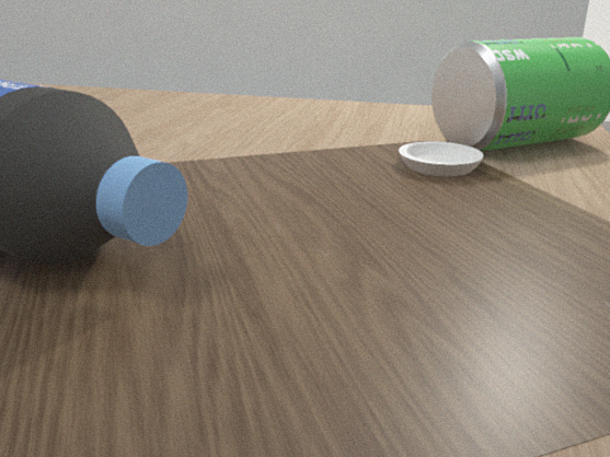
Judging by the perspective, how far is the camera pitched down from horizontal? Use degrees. 24
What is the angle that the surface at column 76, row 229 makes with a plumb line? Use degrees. 26
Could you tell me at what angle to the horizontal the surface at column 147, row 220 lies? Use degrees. 90
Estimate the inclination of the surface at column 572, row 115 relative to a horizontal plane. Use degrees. 74
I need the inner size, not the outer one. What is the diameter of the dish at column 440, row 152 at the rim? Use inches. 1.7
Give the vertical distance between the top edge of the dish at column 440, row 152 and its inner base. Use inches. 0.3
